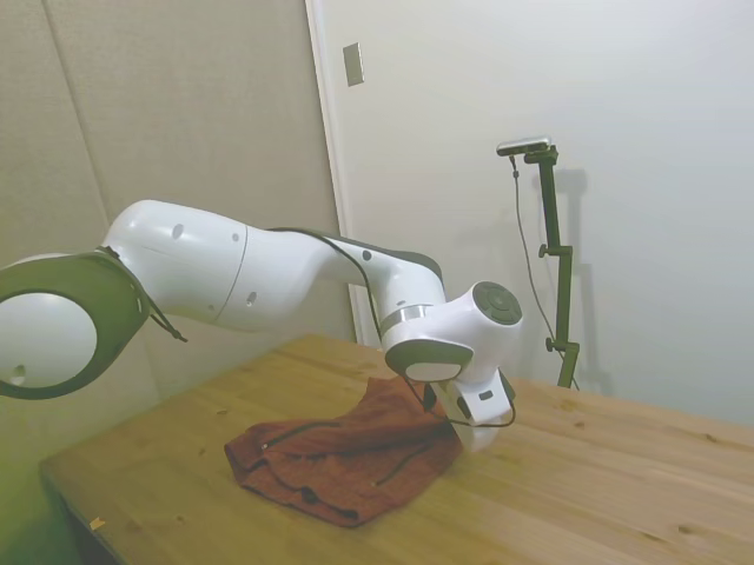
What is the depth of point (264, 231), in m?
0.477
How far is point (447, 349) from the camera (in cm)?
55.7
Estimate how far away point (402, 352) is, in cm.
55.7
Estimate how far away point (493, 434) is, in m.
0.660
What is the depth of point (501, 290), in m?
0.577
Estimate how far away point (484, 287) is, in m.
0.570
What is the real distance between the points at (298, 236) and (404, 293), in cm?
16.0
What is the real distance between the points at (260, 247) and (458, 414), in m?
0.412
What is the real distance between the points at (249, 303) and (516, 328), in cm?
31.9
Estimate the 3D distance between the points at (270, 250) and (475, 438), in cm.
40.0
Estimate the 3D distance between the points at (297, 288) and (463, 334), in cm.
21.3
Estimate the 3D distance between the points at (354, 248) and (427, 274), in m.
0.108
